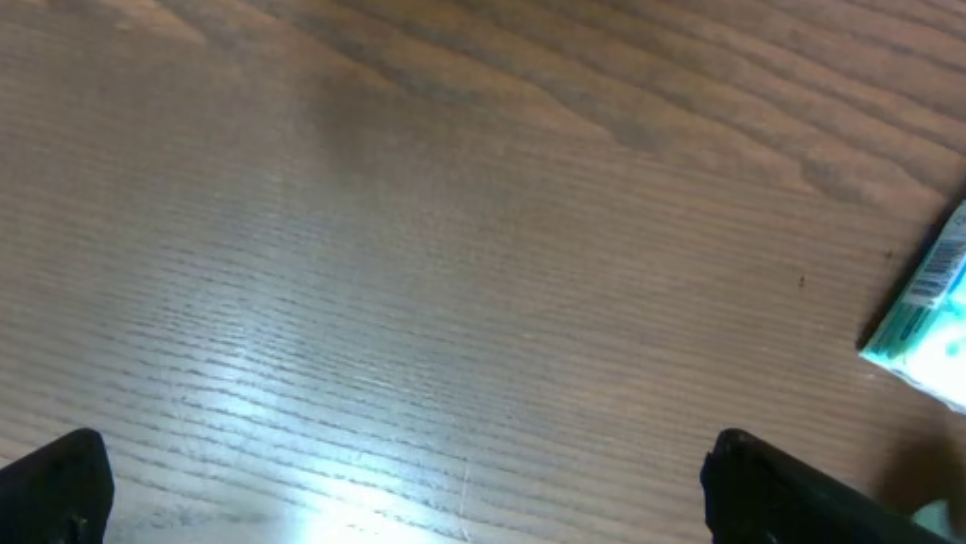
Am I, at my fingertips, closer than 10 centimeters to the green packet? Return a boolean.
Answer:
false
